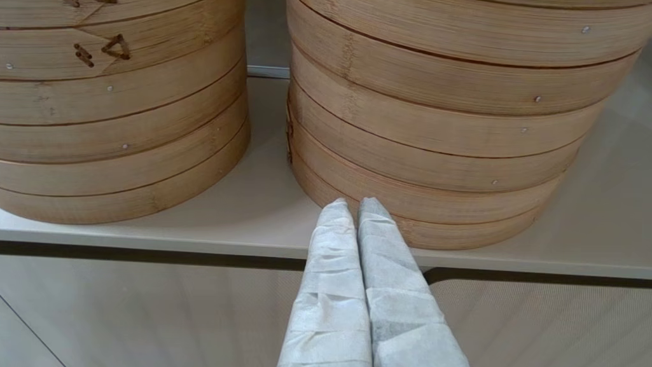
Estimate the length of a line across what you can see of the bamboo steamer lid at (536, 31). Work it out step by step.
Real size ~ 16.0 cm
Endpoints: (345, 26), (650, 34)
Apparent size = sqrt((650 - 345)**2 + (34 - 26)**2) = 305 px
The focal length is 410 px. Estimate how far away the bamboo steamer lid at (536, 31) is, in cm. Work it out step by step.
Depth = focal length * real size / apparent size = 410 * 16.0 / 305 = 21.5 cm
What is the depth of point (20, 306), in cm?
38.5
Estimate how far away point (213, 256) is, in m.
0.333
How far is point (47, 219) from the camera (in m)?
0.331
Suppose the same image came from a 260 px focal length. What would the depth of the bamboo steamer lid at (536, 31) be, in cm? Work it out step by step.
Depth = focal length * real size / apparent size = 260 * 16.0 / 305 = 13.6 cm
